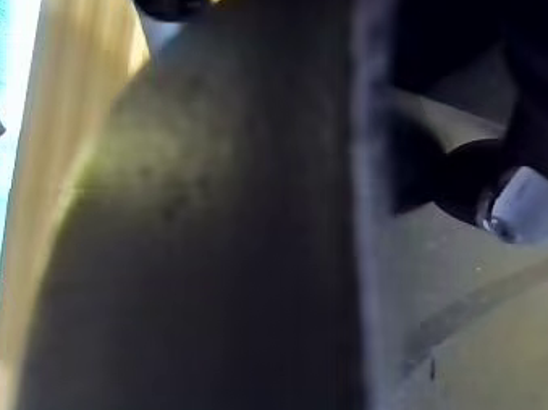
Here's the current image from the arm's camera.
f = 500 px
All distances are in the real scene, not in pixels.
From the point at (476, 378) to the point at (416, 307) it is 1.5 inches.
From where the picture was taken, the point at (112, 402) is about 2.4 inches away.
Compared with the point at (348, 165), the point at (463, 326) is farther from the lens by 2.7 inches.
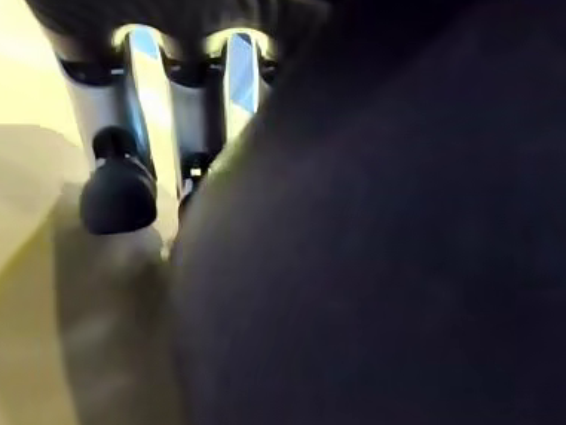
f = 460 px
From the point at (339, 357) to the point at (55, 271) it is 3.1 inches.
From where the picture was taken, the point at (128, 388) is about 3.4 inches away.
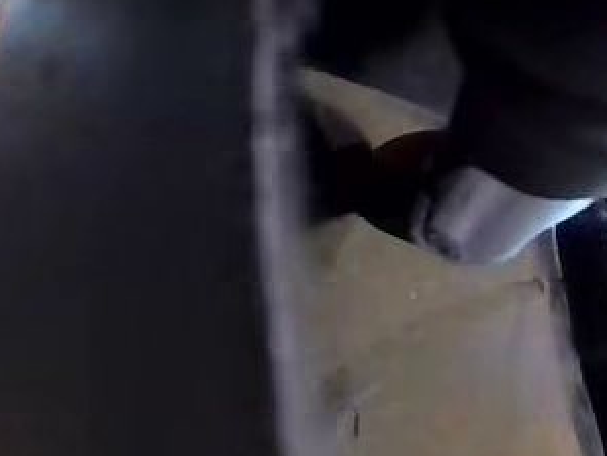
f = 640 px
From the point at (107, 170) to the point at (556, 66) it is 1.8 inches.
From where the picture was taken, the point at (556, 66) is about 2.8 inches away.
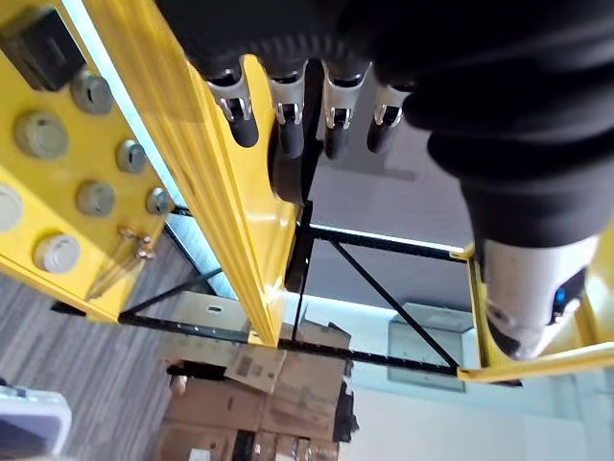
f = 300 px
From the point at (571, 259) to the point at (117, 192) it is 36.5 inches.
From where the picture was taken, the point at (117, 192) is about 30.9 inches away.
